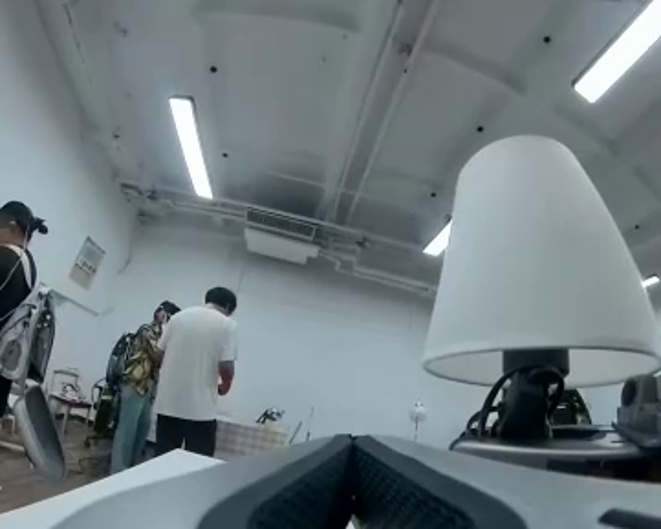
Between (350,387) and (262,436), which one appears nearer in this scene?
(262,436)

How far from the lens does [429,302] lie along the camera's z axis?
394.9 centimetres

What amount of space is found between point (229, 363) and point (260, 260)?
7.620 feet

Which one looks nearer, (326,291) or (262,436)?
(262,436)

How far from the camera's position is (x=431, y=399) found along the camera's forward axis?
3.336 metres

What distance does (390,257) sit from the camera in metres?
4.008

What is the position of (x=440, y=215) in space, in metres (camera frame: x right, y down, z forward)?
(1.432, -0.680, 3.490)

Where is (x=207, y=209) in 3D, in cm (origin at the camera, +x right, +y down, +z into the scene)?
(-153.9, -71.3, 339.3)

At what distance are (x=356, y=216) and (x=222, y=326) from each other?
2617 millimetres

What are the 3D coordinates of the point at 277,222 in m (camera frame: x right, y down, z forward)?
(-0.618, -0.496, 3.241)

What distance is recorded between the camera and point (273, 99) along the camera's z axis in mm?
2354

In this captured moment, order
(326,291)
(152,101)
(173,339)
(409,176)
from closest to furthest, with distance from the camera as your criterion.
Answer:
(173,339), (152,101), (409,176), (326,291)

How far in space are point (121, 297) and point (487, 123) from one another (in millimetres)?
4700

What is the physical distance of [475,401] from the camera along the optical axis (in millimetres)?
3379

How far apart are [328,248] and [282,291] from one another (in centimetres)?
85.8

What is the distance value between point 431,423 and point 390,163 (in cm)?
334.6

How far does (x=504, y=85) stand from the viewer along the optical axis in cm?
186.7

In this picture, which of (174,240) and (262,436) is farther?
(174,240)

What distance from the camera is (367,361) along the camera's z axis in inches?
136.31

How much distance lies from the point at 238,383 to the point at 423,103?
11.813 feet

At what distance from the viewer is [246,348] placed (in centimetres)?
332.9

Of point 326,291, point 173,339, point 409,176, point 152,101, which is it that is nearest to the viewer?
point 173,339

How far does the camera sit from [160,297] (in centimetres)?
339.9
